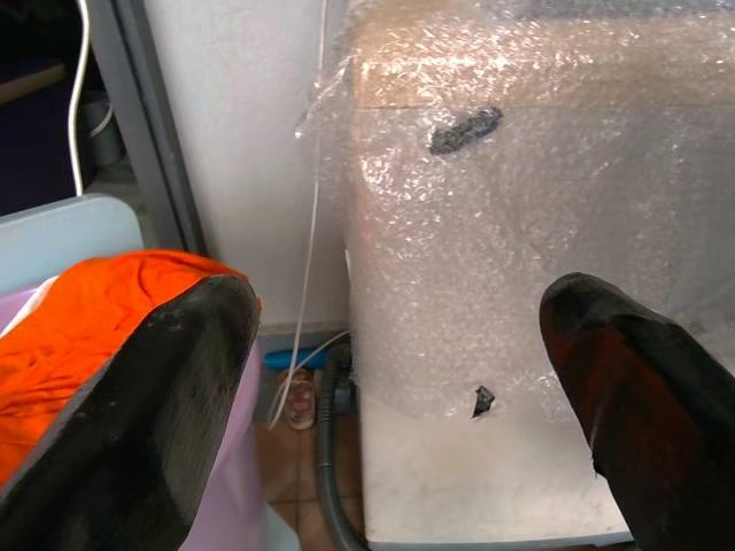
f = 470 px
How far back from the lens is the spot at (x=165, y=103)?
82.7 centimeters from the camera.
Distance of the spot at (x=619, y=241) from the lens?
Depth: 37.3 centimeters.
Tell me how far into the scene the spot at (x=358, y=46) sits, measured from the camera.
That's 32.6 centimeters.
